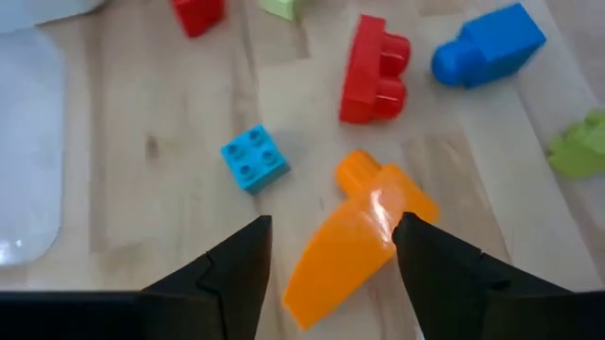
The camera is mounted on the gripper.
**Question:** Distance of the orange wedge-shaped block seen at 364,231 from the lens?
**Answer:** 16.0 centimetres

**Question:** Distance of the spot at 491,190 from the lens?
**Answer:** 19.3 centimetres

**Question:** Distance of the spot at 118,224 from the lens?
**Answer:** 20.8 centimetres

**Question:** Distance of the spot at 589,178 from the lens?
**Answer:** 18.9 centimetres

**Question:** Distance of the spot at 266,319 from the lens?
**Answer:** 18.4 centimetres

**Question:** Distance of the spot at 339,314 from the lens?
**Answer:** 18.1 centimetres

